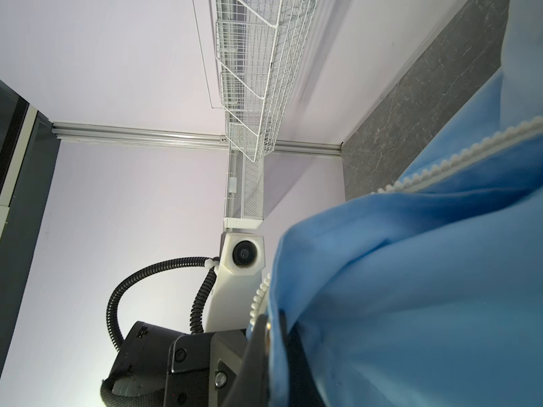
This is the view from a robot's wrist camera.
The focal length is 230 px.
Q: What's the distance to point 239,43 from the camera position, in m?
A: 0.439m or so.
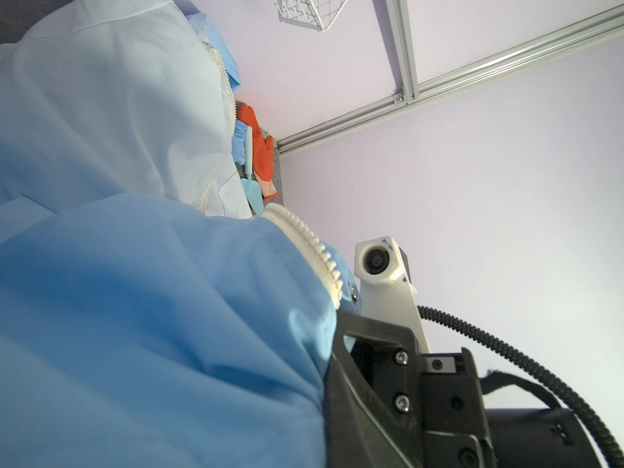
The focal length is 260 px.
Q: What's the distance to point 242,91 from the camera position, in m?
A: 0.606m or so.
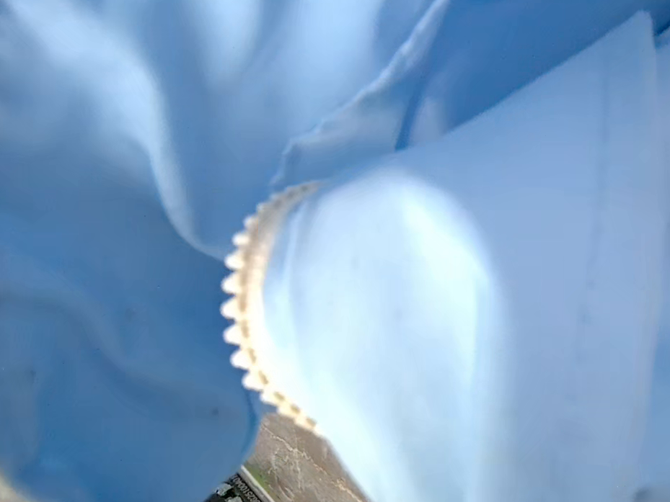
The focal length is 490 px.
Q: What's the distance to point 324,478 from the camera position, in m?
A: 0.367m or so.
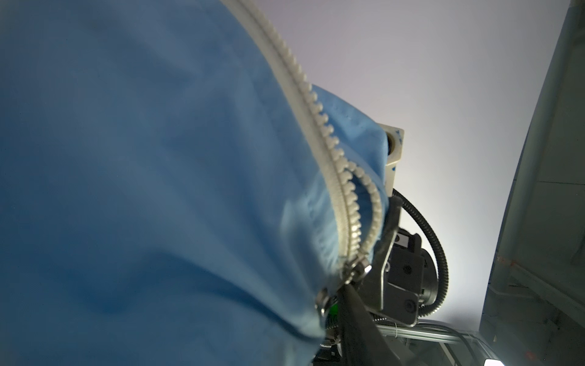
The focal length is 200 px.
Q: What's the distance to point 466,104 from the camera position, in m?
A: 0.594m or so.
